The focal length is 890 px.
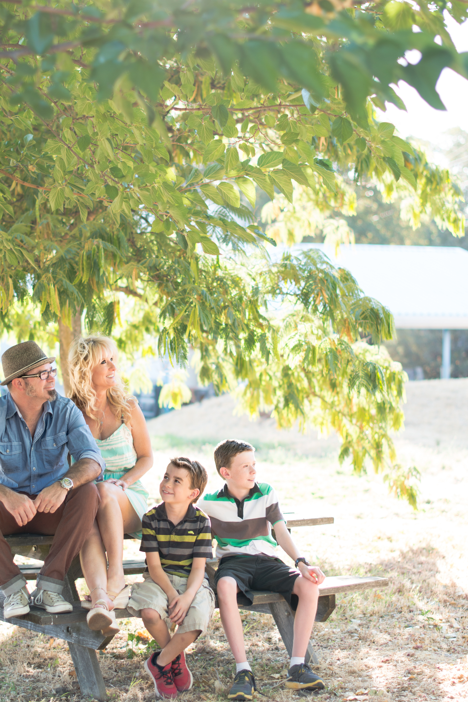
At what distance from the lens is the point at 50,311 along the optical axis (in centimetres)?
611

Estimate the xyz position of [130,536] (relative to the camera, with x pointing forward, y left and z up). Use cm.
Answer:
(460, 54, -97)

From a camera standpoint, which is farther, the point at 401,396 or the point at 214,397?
the point at 214,397

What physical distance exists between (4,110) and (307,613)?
271 cm

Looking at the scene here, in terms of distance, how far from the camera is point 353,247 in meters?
23.3

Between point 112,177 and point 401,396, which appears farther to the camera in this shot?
point 401,396

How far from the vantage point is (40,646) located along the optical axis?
15.8 ft

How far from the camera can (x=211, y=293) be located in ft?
20.6

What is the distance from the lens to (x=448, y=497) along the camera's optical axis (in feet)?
35.9

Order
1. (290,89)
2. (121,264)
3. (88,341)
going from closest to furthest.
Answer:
(290,89), (88,341), (121,264)

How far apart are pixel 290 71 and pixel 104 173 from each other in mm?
2543

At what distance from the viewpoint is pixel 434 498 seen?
10879mm

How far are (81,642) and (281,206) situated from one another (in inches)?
197

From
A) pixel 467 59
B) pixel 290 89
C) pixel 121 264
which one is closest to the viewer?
pixel 467 59

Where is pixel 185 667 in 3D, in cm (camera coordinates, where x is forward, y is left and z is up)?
(411, 22, -147)

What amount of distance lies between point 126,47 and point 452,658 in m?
3.86

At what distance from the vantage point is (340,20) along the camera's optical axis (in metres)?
1.76

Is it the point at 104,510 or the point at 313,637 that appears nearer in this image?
the point at 104,510

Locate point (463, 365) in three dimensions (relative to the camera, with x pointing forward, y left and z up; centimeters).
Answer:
(3663, -937, -60)

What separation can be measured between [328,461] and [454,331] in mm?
22502

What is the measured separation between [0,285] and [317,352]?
2356mm

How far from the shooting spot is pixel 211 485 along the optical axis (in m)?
11.7

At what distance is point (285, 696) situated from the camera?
4.05 metres
